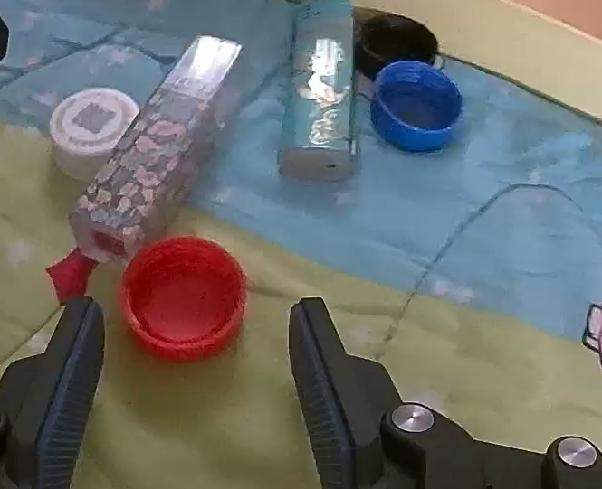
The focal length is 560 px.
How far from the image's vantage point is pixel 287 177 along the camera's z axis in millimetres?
167

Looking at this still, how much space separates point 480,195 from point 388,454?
4.24 inches

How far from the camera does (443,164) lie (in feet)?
0.575

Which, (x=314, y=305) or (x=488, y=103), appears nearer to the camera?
(x=314, y=305)

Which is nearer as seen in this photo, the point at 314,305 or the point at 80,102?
the point at 314,305

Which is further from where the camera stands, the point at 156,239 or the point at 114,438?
the point at 156,239

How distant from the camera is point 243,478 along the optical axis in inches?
4.78

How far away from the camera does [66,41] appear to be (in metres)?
0.191

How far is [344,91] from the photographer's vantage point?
0.174m

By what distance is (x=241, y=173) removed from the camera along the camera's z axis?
0.166m

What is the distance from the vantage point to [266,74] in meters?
0.189

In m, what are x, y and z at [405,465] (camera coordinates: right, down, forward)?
(0.017, 0.034, 0.081)

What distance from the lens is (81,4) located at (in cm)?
20.2

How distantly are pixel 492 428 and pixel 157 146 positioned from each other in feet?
0.381

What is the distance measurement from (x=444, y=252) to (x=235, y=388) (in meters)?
0.070

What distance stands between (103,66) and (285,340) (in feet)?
0.394

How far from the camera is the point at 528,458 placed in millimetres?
83

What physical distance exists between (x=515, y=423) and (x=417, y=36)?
136 mm

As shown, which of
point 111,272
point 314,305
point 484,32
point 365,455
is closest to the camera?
point 365,455

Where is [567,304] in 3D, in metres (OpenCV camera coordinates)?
(0.080, 0.020, 0.154)

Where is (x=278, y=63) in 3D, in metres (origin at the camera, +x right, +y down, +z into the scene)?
(-0.007, -0.064, 0.193)

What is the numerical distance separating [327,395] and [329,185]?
85mm

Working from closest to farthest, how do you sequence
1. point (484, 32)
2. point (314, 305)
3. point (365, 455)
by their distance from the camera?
point (365, 455)
point (314, 305)
point (484, 32)
